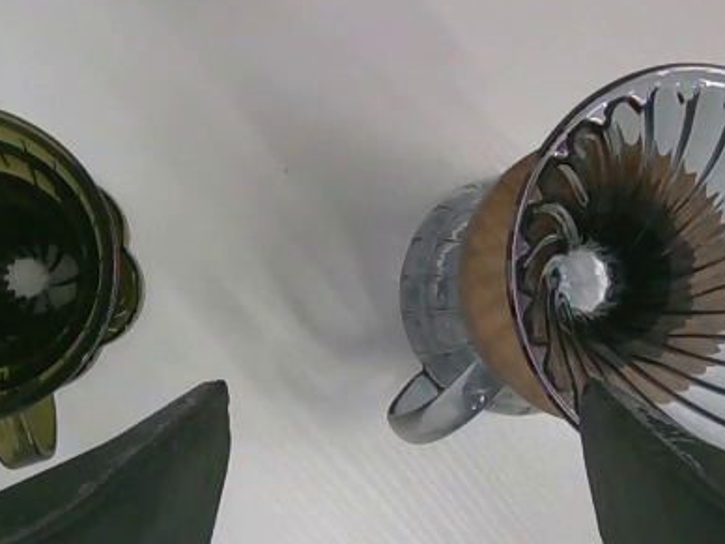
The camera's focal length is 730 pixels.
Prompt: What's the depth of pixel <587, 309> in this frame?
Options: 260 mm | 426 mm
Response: 260 mm

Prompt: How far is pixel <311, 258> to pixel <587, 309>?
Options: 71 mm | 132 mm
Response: 132 mm

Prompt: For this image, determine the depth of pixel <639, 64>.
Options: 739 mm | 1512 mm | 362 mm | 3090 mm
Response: 362 mm

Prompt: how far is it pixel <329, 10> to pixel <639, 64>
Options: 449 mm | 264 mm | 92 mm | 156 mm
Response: 156 mm

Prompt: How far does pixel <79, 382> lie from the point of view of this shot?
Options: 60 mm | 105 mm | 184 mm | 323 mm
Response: 323 mm

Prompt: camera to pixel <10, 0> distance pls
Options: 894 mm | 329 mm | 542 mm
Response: 329 mm

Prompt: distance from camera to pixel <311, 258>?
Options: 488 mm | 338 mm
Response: 338 mm

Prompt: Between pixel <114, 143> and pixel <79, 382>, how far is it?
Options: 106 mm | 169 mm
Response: 106 mm

